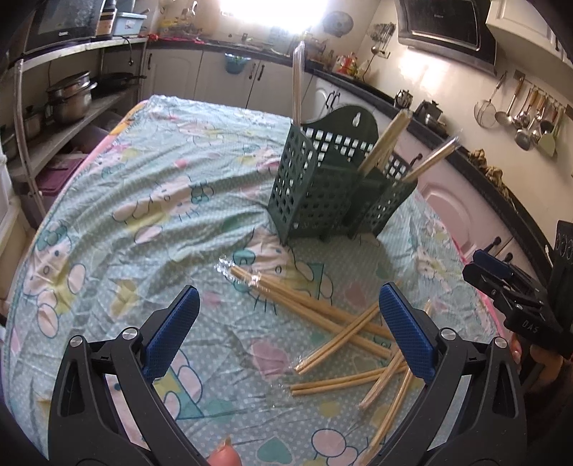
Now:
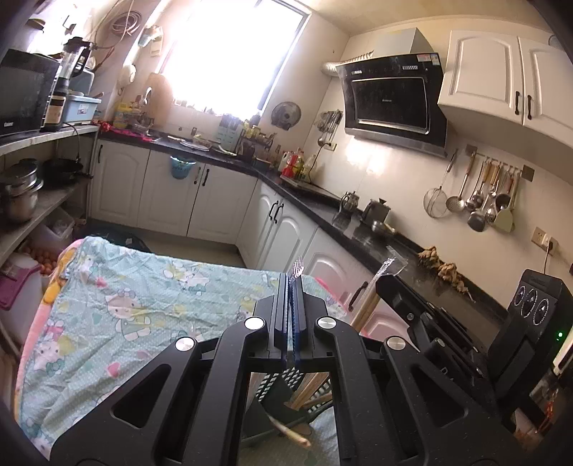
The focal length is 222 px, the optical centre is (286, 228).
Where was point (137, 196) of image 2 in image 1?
[191, 93]
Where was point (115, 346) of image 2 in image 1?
[185, 150]
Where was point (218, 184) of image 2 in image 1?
[273, 79]
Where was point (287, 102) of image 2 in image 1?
[338, 11]
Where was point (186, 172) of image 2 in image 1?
[242, 67]
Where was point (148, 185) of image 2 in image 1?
[202, 82]
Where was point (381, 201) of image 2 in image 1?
[434, 103]
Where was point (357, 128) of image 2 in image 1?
[410, 38]
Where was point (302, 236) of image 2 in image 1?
hidden
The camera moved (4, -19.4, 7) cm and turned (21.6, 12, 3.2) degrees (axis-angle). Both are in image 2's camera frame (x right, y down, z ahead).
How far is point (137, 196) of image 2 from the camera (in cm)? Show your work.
In image 1: (191, 93)
Lens distortion: too large to triangulate
Depth by eye ≈ 128.0 cm
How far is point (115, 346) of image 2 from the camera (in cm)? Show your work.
In image 1: (185, 150)
Lens distortion: too large to triangulate
Depth by eye ≈ 24.3 cm
